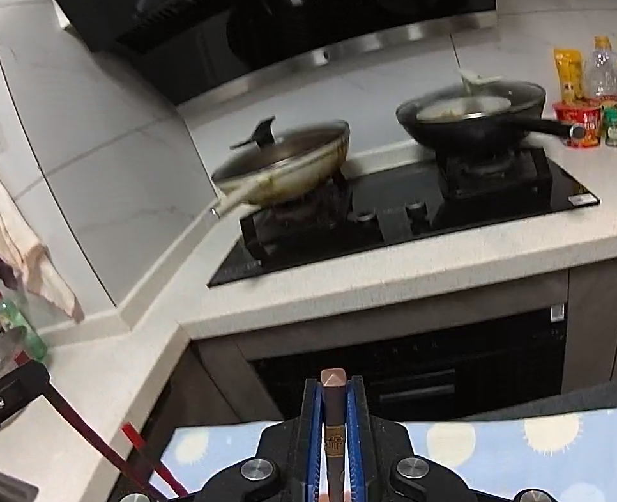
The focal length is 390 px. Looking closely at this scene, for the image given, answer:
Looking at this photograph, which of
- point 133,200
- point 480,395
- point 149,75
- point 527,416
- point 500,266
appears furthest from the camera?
point 149,75

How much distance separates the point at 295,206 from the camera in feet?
2.899

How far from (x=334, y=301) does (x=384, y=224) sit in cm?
20.8

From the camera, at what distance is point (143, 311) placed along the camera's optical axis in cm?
78.4

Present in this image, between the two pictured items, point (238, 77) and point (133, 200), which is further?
point (238, 77)

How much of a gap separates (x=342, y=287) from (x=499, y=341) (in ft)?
0.960

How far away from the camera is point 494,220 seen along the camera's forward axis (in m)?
0.617

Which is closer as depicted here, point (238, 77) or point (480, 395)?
point (480, 395)

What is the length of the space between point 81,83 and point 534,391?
1164 mm

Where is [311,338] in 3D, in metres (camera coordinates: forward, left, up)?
(0.674, -0.004, -0.151)

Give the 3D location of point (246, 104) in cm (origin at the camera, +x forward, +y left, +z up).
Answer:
(108.0, 18.0, 42.3)

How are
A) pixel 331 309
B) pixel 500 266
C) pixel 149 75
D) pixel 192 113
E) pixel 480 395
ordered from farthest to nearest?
1. pixel 192 113
2. pixel 149 75
3. pixel 480 395
4. pixel 331 309
5. pixel 500 266

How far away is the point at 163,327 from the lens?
705 millimetres

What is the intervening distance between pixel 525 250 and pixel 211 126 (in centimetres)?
93.5

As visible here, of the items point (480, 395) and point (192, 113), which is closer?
point (480, 395)

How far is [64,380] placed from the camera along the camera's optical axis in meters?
0.667

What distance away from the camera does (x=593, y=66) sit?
2.561 feet

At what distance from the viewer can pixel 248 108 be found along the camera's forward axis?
3.557 ft

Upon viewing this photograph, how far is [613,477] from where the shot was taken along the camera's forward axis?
0.803ft

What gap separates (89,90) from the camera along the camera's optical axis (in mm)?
749

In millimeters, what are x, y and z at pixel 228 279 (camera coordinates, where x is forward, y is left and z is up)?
(770, 157, -54)

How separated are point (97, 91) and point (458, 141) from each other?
793 millimetres

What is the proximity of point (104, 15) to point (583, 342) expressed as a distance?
1166 millimetres
